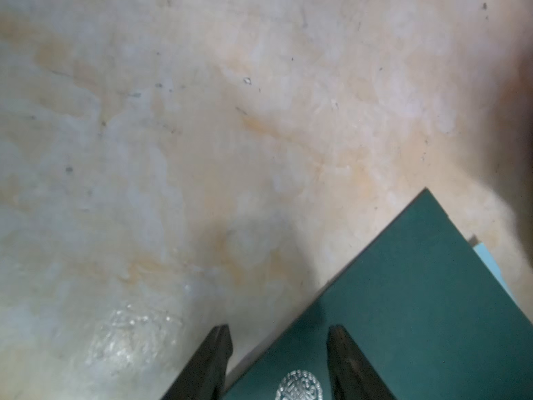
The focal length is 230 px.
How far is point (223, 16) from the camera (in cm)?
9.7
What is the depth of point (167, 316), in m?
0.091
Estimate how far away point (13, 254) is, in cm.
8.0
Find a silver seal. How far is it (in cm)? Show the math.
Pixel: (299, 391)
Opposite edges: (276, 390), (322, 390)
Apparent size = 322 - 276 = 46 px
Physical size ≈ 2.0 cm
Depth = focal length × physical size / apparent size = 230 × 2.0 / 46 = 10.0 cm
